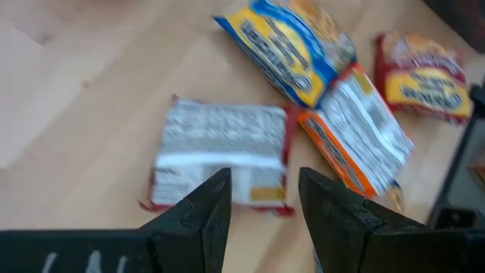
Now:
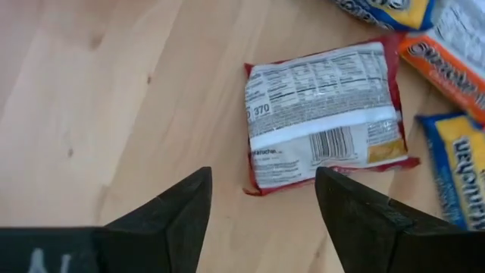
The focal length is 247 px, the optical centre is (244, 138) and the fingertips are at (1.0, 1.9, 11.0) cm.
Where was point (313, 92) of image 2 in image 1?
[217, 131]
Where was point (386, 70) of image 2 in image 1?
[282, 130]
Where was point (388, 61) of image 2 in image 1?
[287, 125]
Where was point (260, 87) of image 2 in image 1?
[178, 117]
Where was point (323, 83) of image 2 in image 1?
[227, 126]
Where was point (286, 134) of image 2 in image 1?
[186, 159]
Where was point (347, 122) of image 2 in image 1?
[237, 161]
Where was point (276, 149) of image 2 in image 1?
[175, 170]
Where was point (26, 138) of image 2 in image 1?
out of view
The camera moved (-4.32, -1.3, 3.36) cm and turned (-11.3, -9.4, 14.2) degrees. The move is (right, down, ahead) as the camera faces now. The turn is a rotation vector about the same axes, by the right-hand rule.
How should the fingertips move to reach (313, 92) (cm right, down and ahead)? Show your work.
Match in image 1: (217, 131)
Lens distortion: small
Without the rotation = (217, 131) rotated by (11.3, 9.4, -14.2) degrees = (250, 84)
Disparity in x = 250 - 313 = -63 px
Pixels from centre = 250 - 244 = 6 px
Depth = (focal length * move right - pixels from centre * move ahead) / disparity = (247 * (-4.32) - 6 * 3.36) / (-63) = (-1067.04 - 20.16) / (-63) = -1087.2 / (-63) = 17.3 cm
Right of the camera = (x - centre x) * depth / focal length = (313 - 244) * 17.3 / 247 = 4.8 cm
Down from the camera = (y - centre y) * depth / focal length = (92 - 138) * 17.3 / 247 = -3.2 cm
From the fingertips = (right, down, depth) - fingertips = (4.8, -3.2, 17.3) - (1.0, 1.9, 11.0) = (3.8, -5.1, 6.3) cm
Is that point where the fingertips would close? no
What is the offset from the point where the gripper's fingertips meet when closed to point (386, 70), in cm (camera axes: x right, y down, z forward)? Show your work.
Match in image 1: (282, 130)
Lens distortion: small
Without the rotation = (282, 130) rotated by (11.3, 9.4, -14.2) degrees = (317, 64)
Disparity in x = 317 - 386 = -69 px
Pixels from centre = 317 - 244 = 73 px
Depth = (focal length * move right - pixels from centre * move ahead) / disparity = (247 * (-4.32) - 73 * 3.36) / (-69) = (-1067.04 - 245.28) / (-69) = -1312.32 / (-69) = 19.0 cm
Right of the camera ≈ 11.0 cm
Down from the camera ≈ -5.4 cm
From the fingertips = (right, down, depth) - fingertips = (11.0, -5.4, 19.0) - (1.0, 1.9, 11.0) = (10.0, -7.3, 8.0) cm
Is that point where the fingertips would close? no
